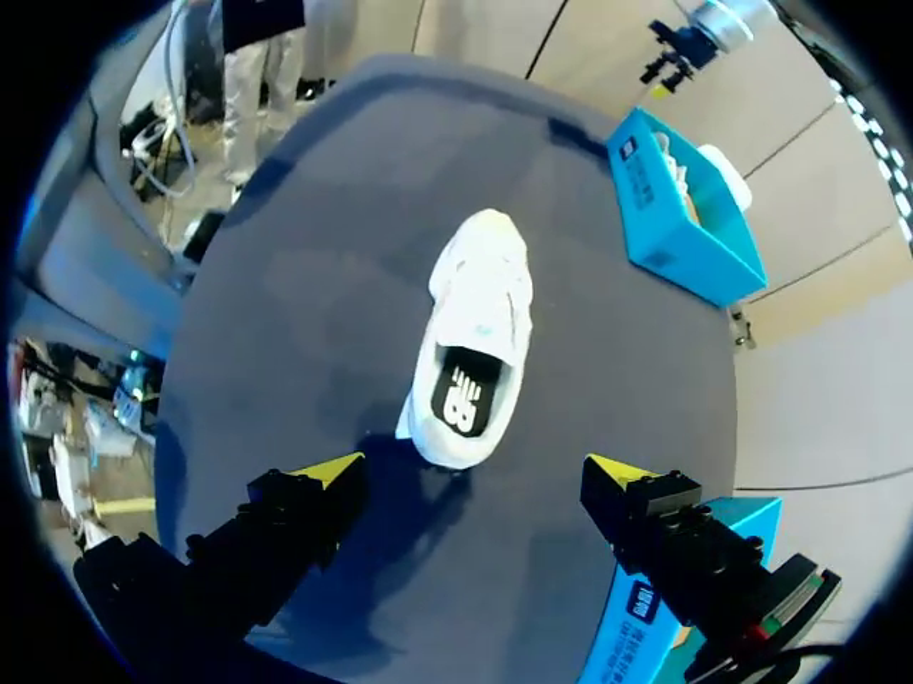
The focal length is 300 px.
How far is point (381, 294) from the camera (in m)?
0.328
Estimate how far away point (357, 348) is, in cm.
30.6
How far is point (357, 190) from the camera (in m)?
0.355
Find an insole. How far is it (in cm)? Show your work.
Pixel: (467, 384)
Edges: (435, 384), (493, 400)
Span in the image = √((493 - 435)² + (400 - 384)²) = 60 px
Physical span ≈ 4.7 cm
Depth = focal length · physical span / span in the image = 300 · 4.7 / 60 = 23.5 cm
